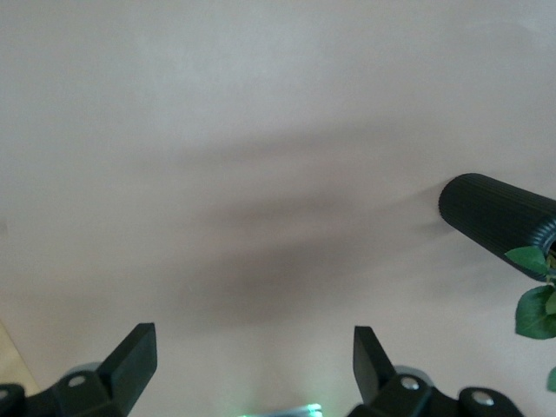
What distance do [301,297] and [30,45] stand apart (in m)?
0.54

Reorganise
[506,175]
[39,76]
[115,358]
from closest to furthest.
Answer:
[115,358], [39,76], [506,175]

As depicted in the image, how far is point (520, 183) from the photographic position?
555mm

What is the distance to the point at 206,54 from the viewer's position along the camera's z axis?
456 mm

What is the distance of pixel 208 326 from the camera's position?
58.8 cm

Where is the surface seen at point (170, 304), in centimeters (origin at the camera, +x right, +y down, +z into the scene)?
(-18.6, 16.1, 56.9)

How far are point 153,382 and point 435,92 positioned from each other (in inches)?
27.16

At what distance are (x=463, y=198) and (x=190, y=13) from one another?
1.519 feet

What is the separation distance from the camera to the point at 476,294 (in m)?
0.62

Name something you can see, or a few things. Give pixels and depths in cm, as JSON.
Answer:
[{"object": "black ribbed pot", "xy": [491, 213], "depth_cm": 43.6}]

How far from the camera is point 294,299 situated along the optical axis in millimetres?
586

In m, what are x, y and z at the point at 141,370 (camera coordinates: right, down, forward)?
(-0.057, 0.066, 0.136)

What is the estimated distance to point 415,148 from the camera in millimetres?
521

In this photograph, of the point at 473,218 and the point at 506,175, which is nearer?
the point at 473,218

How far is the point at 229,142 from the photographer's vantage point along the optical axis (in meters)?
0.49

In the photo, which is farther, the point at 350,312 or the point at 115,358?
the point at 350,312

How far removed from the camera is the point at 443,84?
0.49 m

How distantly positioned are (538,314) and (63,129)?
2.018 ft
